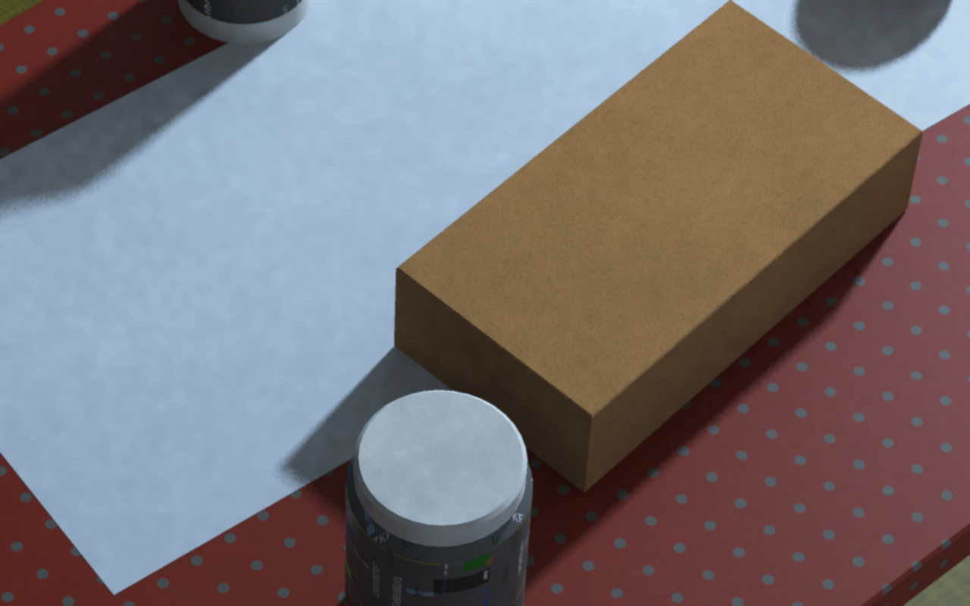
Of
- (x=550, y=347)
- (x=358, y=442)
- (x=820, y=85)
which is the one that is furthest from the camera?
(x=820, y=85)

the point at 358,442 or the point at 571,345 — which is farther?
the point at 571,345

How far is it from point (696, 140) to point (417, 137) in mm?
155

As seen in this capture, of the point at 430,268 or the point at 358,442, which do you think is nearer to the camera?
the point at 358,442

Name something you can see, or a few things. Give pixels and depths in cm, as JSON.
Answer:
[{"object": "box", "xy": [655, 241], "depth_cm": 167.0}]

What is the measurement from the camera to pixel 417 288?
5.422ft

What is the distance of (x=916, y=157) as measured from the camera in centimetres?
173.4

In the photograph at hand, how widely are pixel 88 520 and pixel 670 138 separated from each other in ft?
1.098

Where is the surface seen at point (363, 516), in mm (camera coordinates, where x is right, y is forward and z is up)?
(-52, 1510, -91)

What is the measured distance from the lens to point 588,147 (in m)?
1.705

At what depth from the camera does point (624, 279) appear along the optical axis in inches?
65.19

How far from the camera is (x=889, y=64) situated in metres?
1.827

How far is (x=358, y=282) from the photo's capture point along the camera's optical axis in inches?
67.96

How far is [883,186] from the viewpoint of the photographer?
1.723 meters

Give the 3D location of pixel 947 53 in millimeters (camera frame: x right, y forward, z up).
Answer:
(239, 1833, 129)

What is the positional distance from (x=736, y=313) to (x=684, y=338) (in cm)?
4.2

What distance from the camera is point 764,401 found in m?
1.691

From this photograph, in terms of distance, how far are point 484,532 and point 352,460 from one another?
7.2cm
